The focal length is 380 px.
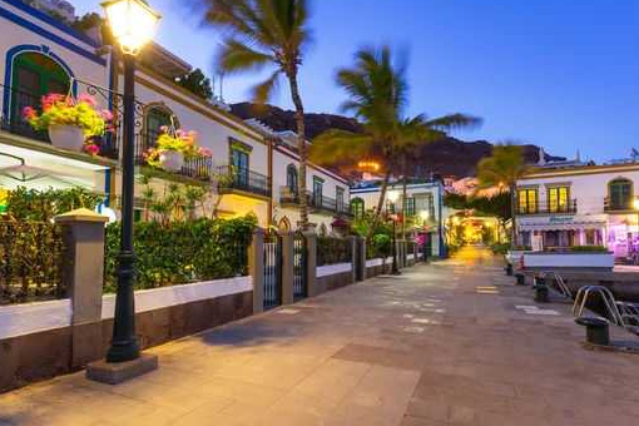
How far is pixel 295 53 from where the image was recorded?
1130 centimetres

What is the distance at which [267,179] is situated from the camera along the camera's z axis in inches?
797

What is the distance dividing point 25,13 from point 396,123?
12.8 m

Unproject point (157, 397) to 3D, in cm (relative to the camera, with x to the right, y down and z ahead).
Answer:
(-152, 172, 350)

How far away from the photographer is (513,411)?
3354mm

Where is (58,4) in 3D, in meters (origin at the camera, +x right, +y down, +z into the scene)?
(-11.08, -8.84, 15.90)

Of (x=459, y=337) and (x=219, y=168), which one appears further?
(x=219, y=168)

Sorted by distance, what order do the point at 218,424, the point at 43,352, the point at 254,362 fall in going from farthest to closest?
the point at 254,362 > the point at 43,352 > the point at 218,424

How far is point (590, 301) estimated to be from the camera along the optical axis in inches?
639

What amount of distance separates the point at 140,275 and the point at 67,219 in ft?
4.76

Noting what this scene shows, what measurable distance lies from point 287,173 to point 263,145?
2.94m

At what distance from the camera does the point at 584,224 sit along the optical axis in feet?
105

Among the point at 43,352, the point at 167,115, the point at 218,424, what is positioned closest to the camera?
the point at 218,424

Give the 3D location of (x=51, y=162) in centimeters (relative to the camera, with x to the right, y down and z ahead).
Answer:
(-742, -140, 1037)

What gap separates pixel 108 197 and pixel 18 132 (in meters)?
2.81

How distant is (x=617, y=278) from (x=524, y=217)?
19322 mm

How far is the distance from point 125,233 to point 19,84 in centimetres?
890

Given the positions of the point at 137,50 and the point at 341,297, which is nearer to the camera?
the point at 137,50

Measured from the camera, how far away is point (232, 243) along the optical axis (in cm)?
707

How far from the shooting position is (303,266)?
10.2 meters

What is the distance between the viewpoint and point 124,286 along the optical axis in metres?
4.10

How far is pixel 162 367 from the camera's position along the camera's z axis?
4344 millimetres

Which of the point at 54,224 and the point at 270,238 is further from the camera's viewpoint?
the point at 270,238
